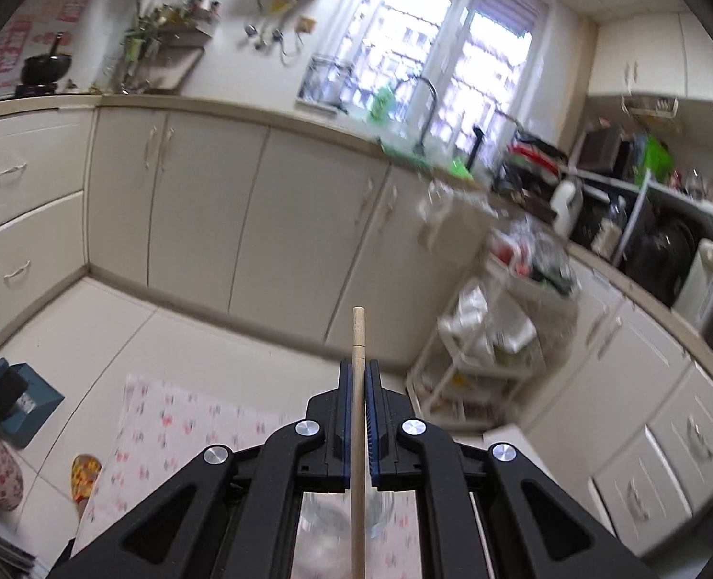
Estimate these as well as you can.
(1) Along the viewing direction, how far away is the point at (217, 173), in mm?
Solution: 798 millimeters.
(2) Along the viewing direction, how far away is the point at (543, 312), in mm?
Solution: 808 millimeters.
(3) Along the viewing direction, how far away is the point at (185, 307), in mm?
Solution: 1026 millimeters.
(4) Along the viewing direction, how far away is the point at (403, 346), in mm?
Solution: 1091 millimeters.
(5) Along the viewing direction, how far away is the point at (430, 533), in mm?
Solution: 45 millimeters.
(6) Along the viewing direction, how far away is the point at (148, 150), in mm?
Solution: 729 millimeters.
